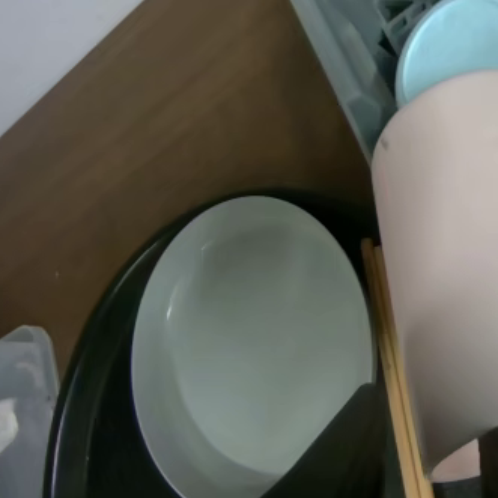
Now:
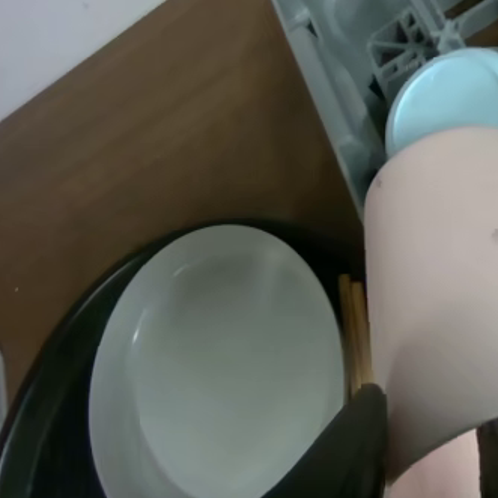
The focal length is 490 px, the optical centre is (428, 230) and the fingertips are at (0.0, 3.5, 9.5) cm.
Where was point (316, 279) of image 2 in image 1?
[339, 245]
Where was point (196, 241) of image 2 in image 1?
[218, 216]
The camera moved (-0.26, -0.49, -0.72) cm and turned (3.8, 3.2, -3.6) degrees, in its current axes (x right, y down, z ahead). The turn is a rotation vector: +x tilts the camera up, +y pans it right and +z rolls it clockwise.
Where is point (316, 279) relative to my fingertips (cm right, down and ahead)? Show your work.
Same point in image 1: (339, 245)
Lens distortion: small
With the camera's turn undone = (339, 245) rotated by (-3.8, -3.2, 3.6) degrees = (308, 271)
Shift in x = 308 − 316 = -8 px, too small to triangulate
Depth ≈ 27.5 cm
Right of the camera = (x − centre x) × depth ÷ focal length = (316 − 428) × 27.5 ÷ 490 = -6.3 cm
Down from the camera = (y − centre y) × depth ÷ focal length = (279 − 230) × 27.5 ÷ 490 = 2.8 cm
Offset = (right, down, depth) − fingertips = (-6.3, 2.8, 27.5) − (0.0, 3.5, 9.5) = (-6.3, -0.7, 18.0) cm
If I closed now, would that point be between the fingertips? no
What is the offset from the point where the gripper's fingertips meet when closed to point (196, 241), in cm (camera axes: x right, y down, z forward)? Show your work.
Same point in image 1: (218, 216)
Lens distortion: small, but the parallax is too slight for a reliable depth
Depth ≈ 31.5 cm
Right of the camera ≈ -15.1 cm
Down from the camera ≈ 0.7 cm
Offset = (right, down, depth) − fingertips = (-15.1, 0.7, 31.5) − (0.0, 3.5, 9.5) = (-15.1, -2.8, 22.0) cm
If I closed now, would that point be between the fingertips? no
